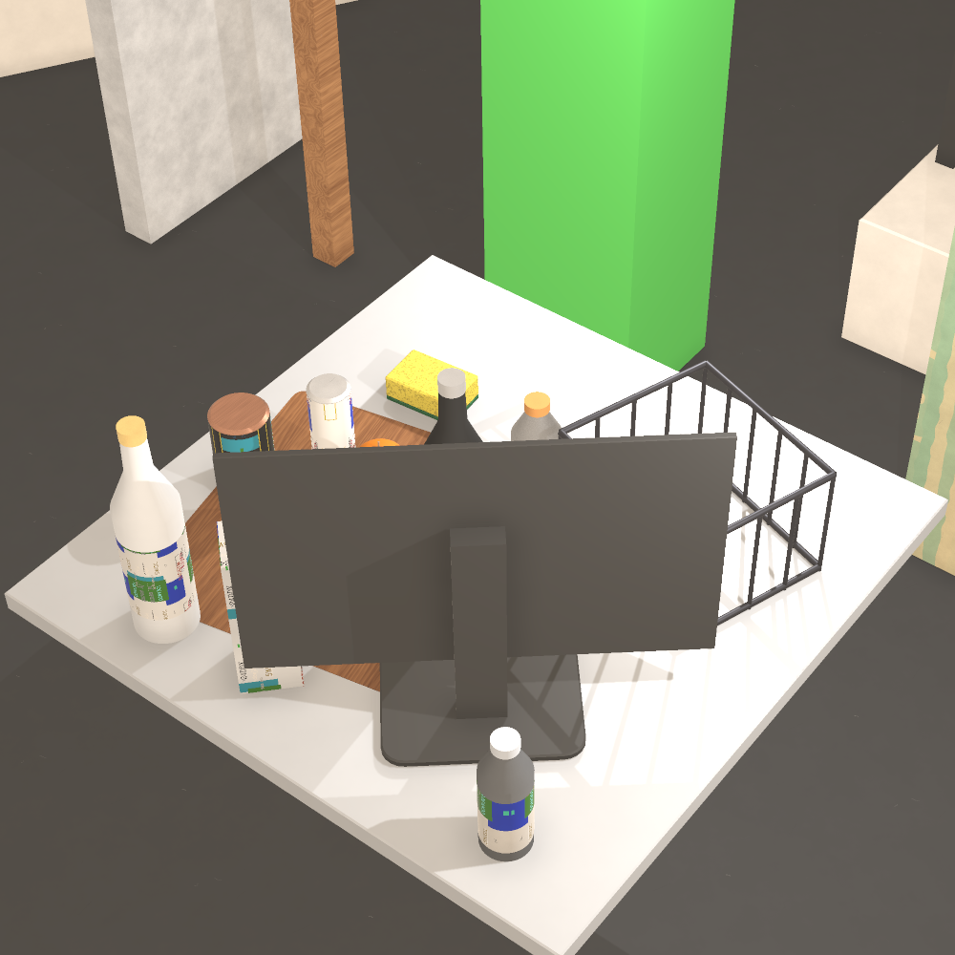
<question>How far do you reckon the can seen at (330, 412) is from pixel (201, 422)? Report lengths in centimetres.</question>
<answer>136</answer>
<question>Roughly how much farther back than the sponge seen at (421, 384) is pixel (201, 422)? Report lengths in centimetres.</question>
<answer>117</answer>
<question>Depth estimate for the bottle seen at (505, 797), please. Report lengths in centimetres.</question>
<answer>191</answer>
